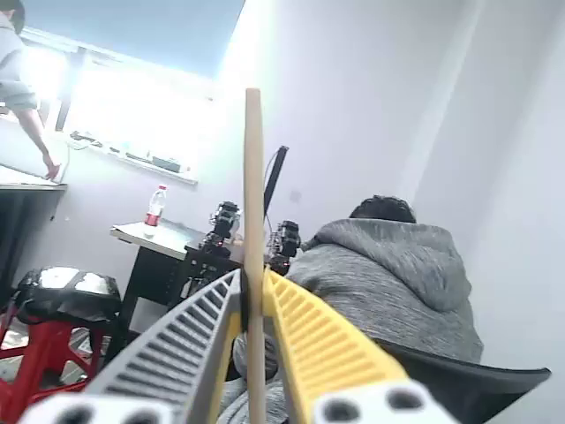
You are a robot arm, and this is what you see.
Measured from the camera, the spot at pixel column 298, row 24 is 212 cm away.
Measured from the camera, the spot at pixel column 392, row 53 is 209 cm away.
Measured from the camera, the spot at pixel column 353, row 370 is 9 cm away.
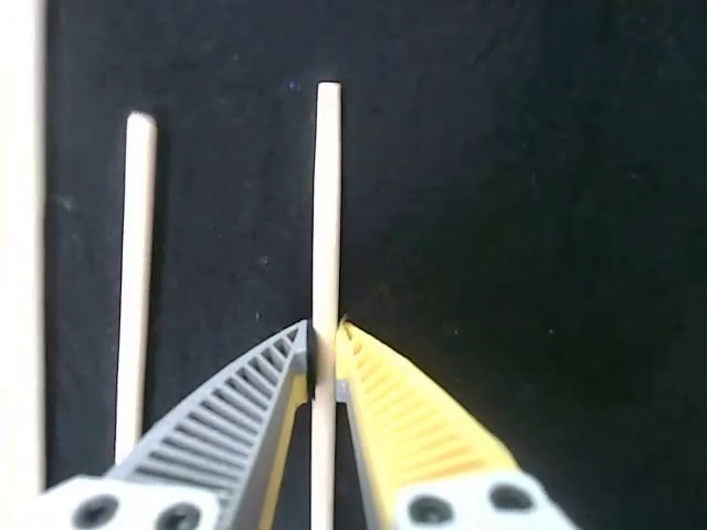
Measured from the camera, the pale wooden chopstick @ column 327, row 200 is 14 cm away.
Measured from the camera, the spot at pixel column 687, row 406 is 14 cm away.
Measured from the camera, the spot at pixel column 75, row 369 is 16 cm away.
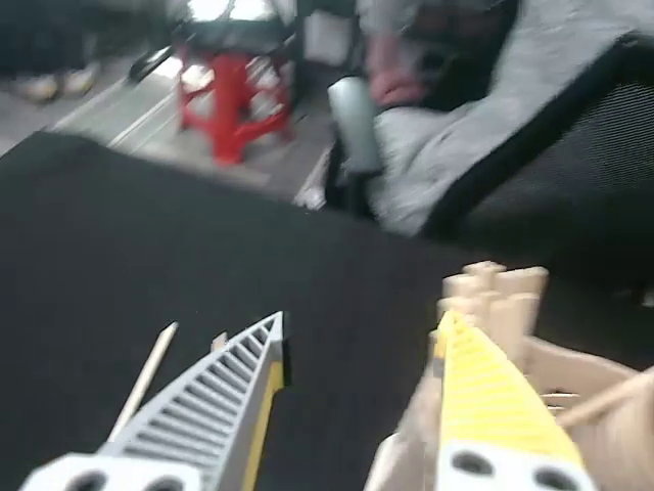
Measured from the camera, the loose stick @ column 144, row 378 is 34 cm away.
Measured from the camera, the spot at pixel column 120, row 88 is 180 cm away.
Measured from the camera, the spot at pixel column 472, row 202 is 54 cm away.
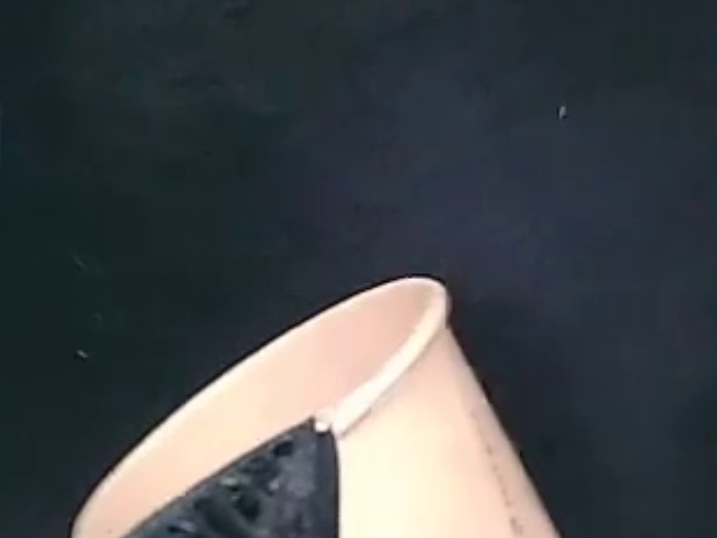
Measured from the camera, the spot at pixel column 462, row 149 is 21 cm away.
Measured from the camera, the spot at pixel column 244, row 207 is 21 cm away.
Measured from the camera, the spot at pixel column 244, row 8 is 21 cm away.
